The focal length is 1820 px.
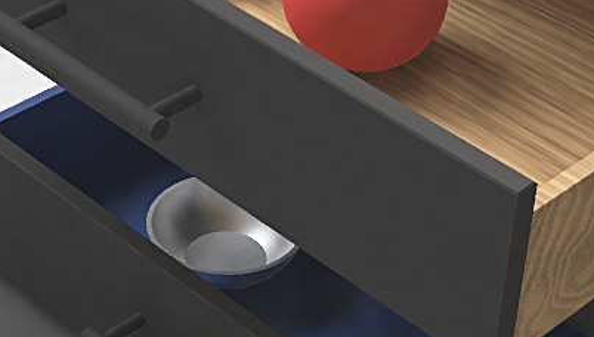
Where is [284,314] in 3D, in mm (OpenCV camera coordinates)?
(-7, 87, 1097)

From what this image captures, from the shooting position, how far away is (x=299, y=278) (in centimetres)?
112.3

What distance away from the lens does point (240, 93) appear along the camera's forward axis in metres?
0.78

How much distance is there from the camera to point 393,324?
109.4 centimetres

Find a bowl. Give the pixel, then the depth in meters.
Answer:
[216,237], 1.144 meters

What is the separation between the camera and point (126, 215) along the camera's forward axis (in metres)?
1.16

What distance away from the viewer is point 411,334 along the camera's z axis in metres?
1.09

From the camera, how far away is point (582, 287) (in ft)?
2.52

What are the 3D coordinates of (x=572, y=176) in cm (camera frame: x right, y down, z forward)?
(10.9, 0.3, 72.1)

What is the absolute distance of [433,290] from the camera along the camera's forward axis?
0.74 meters

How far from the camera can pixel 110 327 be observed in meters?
1.05
